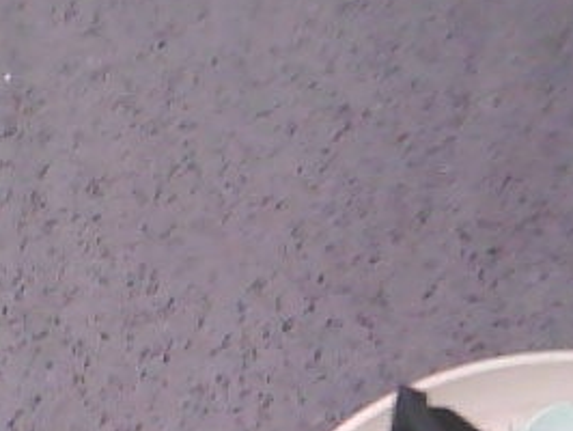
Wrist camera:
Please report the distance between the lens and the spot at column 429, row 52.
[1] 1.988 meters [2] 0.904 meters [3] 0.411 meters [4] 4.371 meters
[3]
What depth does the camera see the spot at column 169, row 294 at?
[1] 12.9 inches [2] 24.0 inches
[1]
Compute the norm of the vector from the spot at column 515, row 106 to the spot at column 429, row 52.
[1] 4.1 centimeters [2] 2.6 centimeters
[1]
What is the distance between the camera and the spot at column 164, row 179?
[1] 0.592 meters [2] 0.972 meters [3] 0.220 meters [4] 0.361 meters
[4]
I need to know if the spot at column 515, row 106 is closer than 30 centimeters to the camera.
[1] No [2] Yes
[1]
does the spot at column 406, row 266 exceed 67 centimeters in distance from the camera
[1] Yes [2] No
[2]
